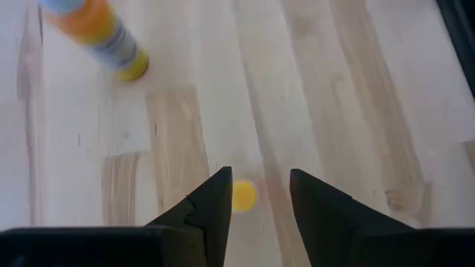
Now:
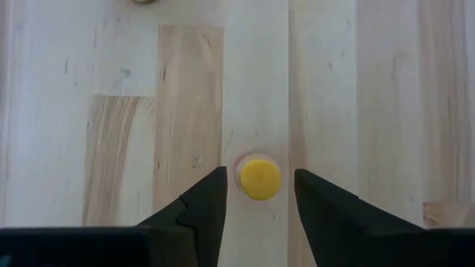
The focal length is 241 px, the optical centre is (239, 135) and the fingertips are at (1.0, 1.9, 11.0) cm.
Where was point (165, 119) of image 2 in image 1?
[161, 165]
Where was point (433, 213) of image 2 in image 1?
[395, 198]
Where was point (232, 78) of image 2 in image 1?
[209, 123]
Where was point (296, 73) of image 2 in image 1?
[258, 109]
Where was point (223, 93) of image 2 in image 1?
[203, 136]
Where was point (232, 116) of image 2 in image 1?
[214, 153]
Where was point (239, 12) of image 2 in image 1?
[205, 72]
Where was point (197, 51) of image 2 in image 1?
[178, 108]
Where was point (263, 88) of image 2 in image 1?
[234, 125]
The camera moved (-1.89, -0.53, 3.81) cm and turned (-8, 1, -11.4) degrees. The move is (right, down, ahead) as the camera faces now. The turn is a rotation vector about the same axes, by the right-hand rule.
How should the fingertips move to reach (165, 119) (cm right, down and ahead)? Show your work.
Match in image 1: (161, 165)
Lens distortion: small
Without the rotation = (161, 165) rotated by (8, -1, 11.4) degrees = (156, 115)
Disparity in x = 156 - 165 = -9 px, too small to triangulate
Depth by eye ≈ 15.5 cm
Right of the camera = (x - centre x) · depth / focal length = (165 - 239) · 15.5 / 241 = -4.8 cm
Down from the camera = (y - centre y) · depth / focal length = (119 - 135) · 15.5 / 241 = -1.0 cm
From the fingertips = (right, down, depth) - fingertips = (-4.8, -1.0, 15.5) - (1.0, 1.9, 11.0) = (-5.8, -2.9, 4.5) cm
Would the fingertips close on that exact spot? no
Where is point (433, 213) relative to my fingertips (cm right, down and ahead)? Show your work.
Match in image 1: (395, 198)
Lens distortion: small
Without the rotation = (395, 198) rotated by (8, -1, 11.4) degrees = (372, 190)
Disparity in x = 372 - 433 = -61 px
Pixels from centre = 372 - 239 = 133 px
Depth = (focal length · move right - pixels from centre · move ahead) / disparity = (241 · (-1.89) - 133 · 3.81) / (-61) = (-455.49 - 506.73) / (-61) = -962.22 / (-61) = 15.8 cm
Right of the camera ≈ 12.9 cm
Down from the camera ≈ 5.1 cm
From the fingertips = (right, down, depth) - fingertips = (12.9, 5.1, 15.8) - (1.0, 1.9, 11.0) = (11.9, 3.2, 4.8) cm
Would the fingertips close on that exact spot? no
